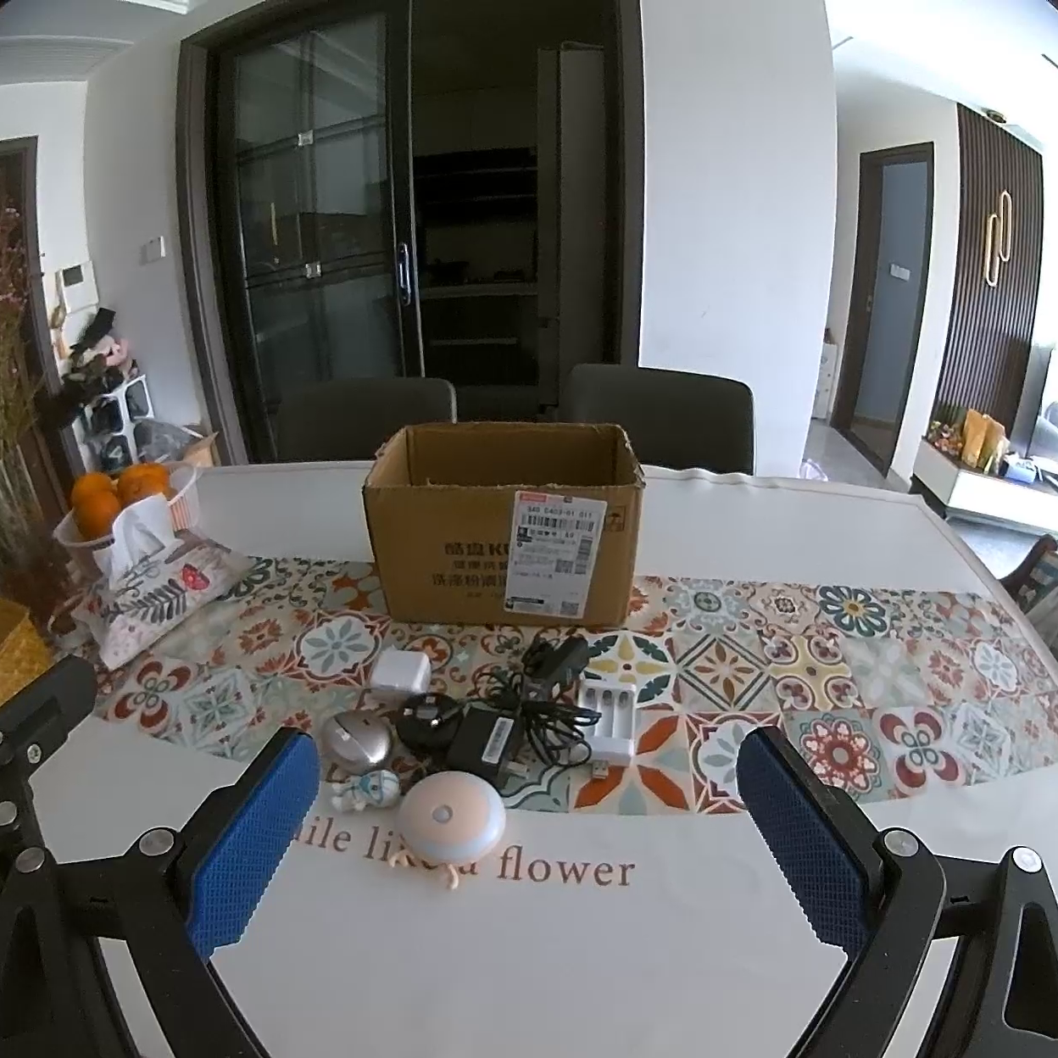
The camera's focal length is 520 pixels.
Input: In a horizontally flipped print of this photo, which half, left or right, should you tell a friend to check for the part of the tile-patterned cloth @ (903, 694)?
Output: left
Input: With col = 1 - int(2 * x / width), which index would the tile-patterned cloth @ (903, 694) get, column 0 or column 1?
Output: column 0
